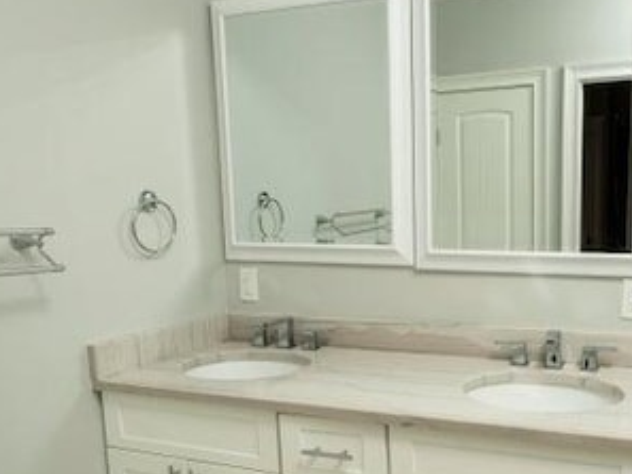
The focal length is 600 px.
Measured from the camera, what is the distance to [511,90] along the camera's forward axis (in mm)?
1608

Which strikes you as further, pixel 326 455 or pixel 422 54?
pixel 422 54

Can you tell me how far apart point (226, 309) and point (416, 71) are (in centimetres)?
100

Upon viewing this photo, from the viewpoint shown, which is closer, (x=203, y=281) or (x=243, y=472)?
(x=243, y=472)

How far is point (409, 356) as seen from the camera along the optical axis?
1706 mm

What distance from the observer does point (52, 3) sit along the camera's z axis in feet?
5.36

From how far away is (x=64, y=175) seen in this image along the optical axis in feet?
5.41

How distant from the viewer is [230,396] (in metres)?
1.45

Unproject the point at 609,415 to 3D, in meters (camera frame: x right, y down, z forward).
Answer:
(0.59, 0.36, 1.10)

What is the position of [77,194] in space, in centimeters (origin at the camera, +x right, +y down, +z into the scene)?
(-57, -10, 168)

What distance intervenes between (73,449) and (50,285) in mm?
417

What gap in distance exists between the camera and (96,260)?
1.72 metres

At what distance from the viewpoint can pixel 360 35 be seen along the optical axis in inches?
71.7

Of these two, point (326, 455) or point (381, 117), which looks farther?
point (381, 117)

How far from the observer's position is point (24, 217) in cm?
156

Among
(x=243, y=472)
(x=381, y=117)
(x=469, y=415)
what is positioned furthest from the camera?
(x=381, y=117)

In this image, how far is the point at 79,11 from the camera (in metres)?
1.69

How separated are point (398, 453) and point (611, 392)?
1.73ft

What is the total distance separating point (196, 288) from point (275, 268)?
9.7 inches

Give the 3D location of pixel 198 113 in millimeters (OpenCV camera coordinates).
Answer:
(-337, -374, 2039)

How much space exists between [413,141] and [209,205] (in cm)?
71

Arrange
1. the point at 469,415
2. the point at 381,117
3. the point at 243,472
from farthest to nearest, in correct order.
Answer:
the point at 381,117, the point at 243,472, the point at 469,415

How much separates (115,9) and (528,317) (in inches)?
53.9
